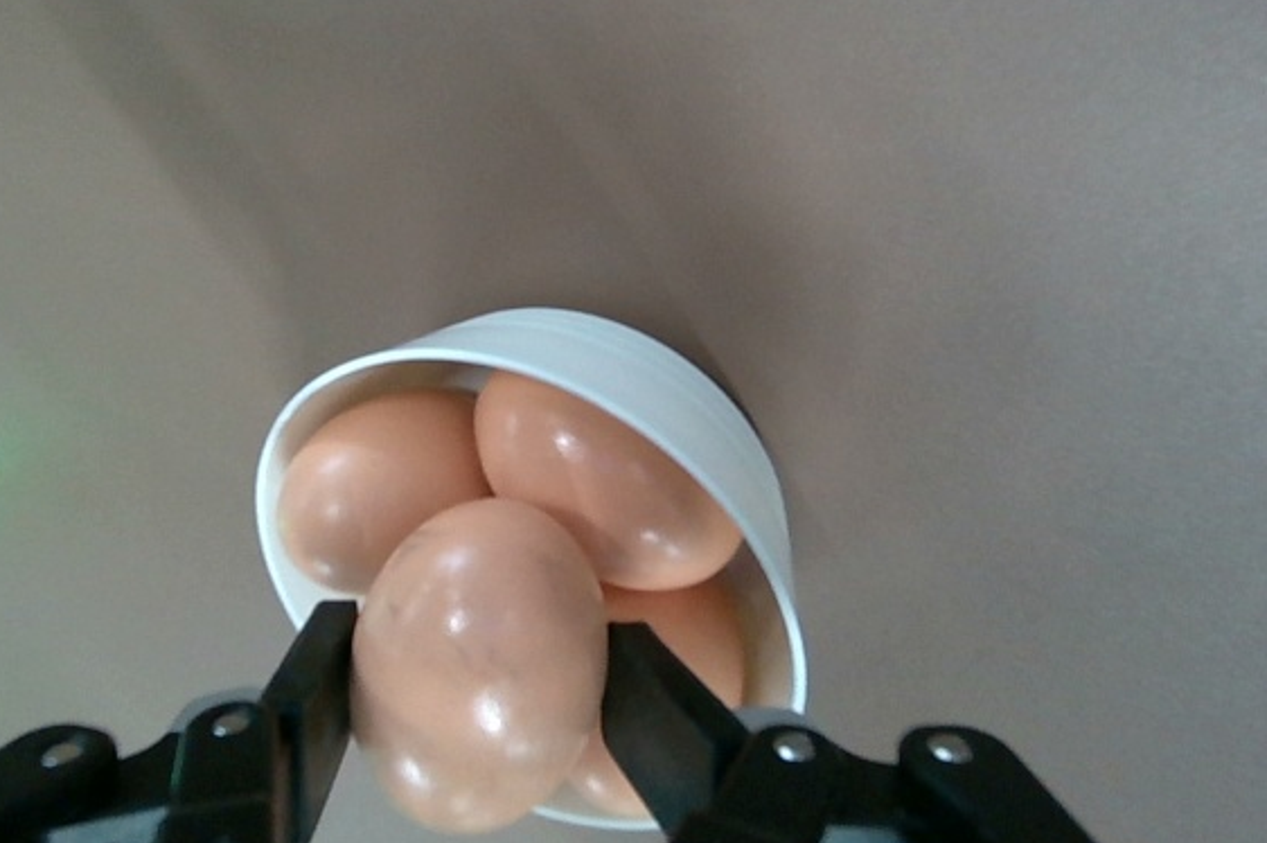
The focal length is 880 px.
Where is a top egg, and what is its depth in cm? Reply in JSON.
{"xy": [557, 454], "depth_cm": 16.5}
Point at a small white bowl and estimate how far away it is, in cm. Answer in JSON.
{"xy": [587, 357], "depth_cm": 16.4}
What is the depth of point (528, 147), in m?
0.180
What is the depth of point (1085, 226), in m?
0.146
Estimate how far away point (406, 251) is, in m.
0.203
